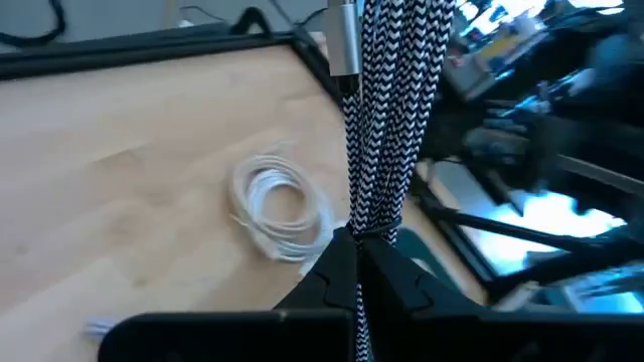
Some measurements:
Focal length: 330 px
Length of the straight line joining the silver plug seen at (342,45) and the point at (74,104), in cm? 41.1 cm
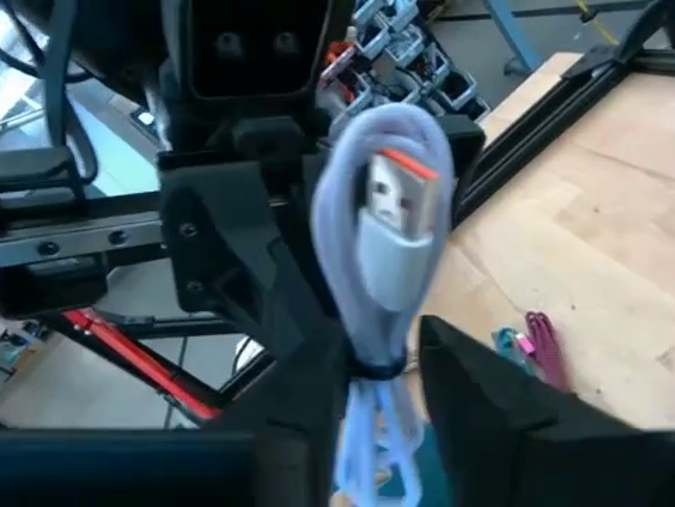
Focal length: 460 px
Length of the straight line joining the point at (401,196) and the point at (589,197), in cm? 47.0 cm
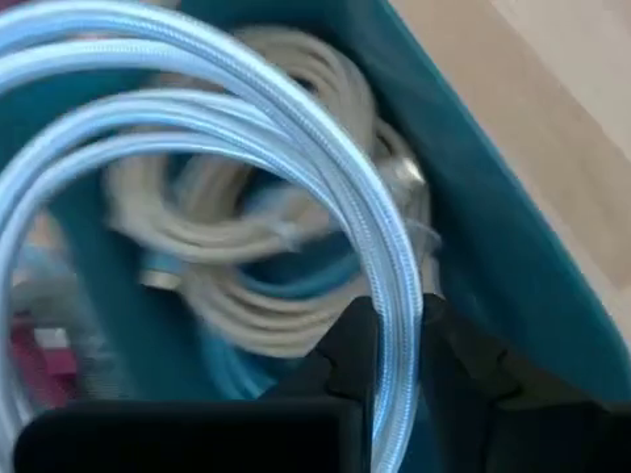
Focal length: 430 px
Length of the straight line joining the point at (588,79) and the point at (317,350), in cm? 24.5 cm
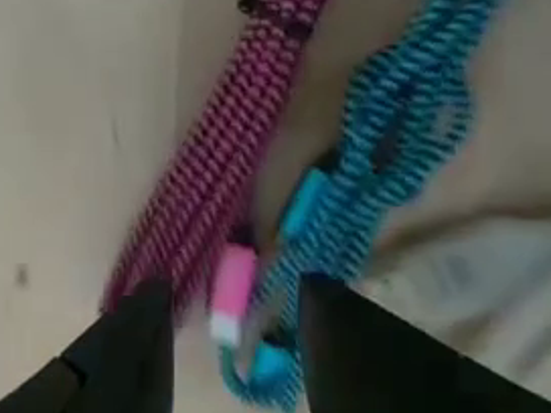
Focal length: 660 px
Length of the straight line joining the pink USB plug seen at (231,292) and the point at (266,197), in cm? 2.5 cm
